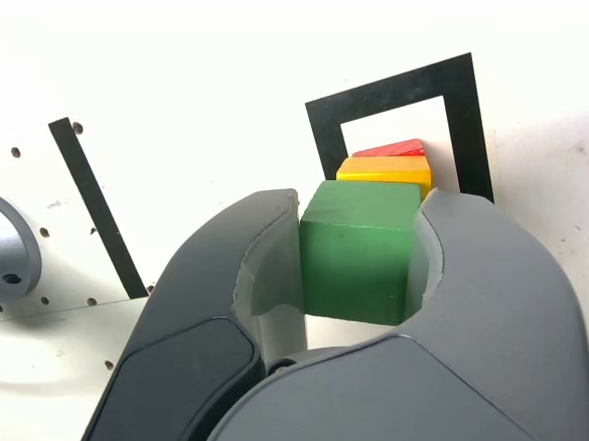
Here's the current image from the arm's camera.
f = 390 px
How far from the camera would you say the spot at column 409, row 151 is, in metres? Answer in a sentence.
Seen from the camera, the spot at column 409, row 151 lies at a depth of 0.207 m.
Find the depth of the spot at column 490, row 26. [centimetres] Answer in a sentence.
From the viewpoint of this photo, the spot at column 490, row 26 is 21.0 cm away.
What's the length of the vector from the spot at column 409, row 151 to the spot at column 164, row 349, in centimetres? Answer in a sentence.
The Euclidean distance from the spot at column 409, row 151 to the spot at column 164, row 349 measures 17.1 cm.
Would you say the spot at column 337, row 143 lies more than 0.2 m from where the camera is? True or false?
true
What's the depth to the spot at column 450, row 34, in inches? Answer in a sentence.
The distance from the camera to the spot at column 450, row 34 is 8.5 in.
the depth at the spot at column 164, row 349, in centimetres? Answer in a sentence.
The camera is separated from the spot at column 164, row 349 by 7.0 cm.
